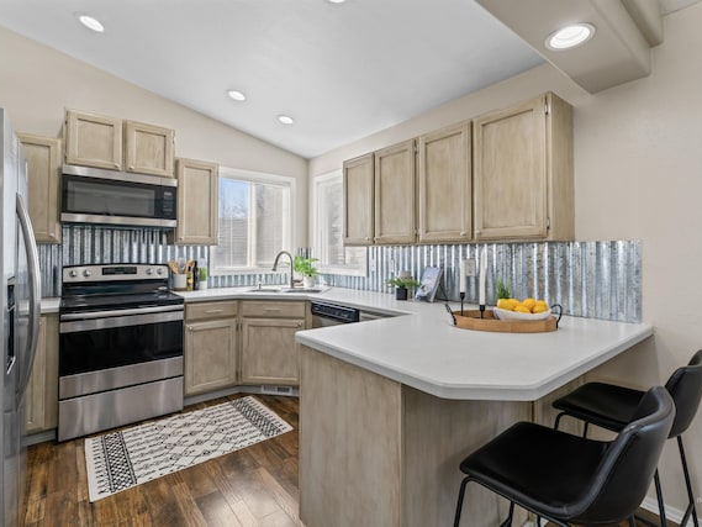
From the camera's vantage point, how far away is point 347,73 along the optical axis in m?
2.65

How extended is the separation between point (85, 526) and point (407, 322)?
1.80 meters

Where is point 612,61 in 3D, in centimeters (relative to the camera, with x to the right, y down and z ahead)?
(122, -94, 167)

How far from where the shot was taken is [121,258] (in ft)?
10.8

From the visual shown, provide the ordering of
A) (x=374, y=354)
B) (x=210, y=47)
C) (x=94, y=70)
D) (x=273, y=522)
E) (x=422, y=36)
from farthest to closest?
1. (x=94, y=70)
2. (x=210, y=47)
3. (x=422, y=36)
4. (x=273, y=522)
5. (x=374, y=354)

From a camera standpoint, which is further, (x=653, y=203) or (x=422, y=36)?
(x=422, y=36)

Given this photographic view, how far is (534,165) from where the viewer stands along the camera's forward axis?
6.52 feet

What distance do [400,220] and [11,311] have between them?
224 centimetres

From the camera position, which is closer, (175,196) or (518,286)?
(518,286)

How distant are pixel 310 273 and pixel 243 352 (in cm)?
107

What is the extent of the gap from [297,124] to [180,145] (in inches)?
45.1

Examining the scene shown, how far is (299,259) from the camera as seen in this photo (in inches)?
155

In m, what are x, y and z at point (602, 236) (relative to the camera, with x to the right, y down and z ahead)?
(1.40, -0.15, 1.99)

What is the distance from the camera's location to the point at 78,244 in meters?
3.09

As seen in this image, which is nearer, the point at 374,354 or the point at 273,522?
the point at 374,354

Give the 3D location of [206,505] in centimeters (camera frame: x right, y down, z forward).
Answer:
(-73, 123, 189)

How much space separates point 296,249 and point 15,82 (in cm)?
272

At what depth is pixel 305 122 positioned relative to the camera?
11.6ft

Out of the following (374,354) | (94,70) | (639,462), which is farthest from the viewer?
(94,70)

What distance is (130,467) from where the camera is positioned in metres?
2.22

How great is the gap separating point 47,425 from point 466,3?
11.9ft

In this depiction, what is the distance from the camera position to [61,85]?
3060mm

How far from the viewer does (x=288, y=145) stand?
4.10 m
